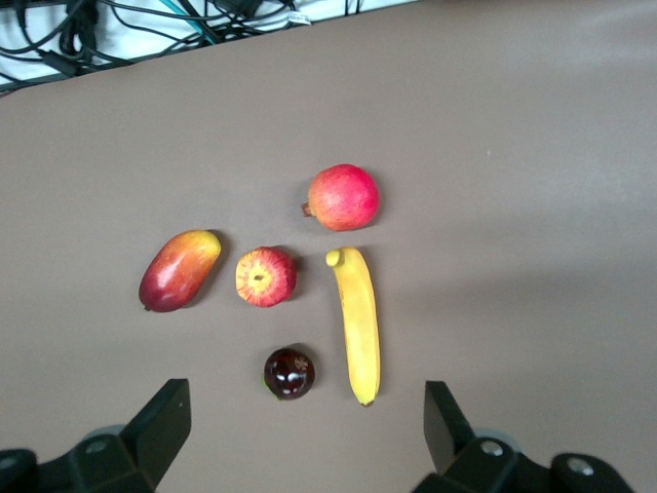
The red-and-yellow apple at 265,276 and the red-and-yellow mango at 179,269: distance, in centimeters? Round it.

Just about 11 cm.

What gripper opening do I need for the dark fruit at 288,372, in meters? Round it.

It measures about 0.06 m.

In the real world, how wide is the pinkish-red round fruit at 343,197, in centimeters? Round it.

My estimate is 8 cm.

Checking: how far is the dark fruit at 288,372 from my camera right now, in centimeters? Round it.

I'd say 45 cm.

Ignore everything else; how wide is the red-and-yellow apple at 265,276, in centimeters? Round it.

Something like 7 cm.

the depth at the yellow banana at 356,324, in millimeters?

The depth is 445 mm.

